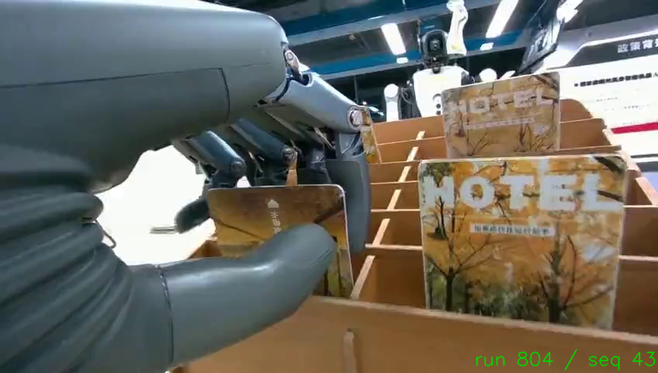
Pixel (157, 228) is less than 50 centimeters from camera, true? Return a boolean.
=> False
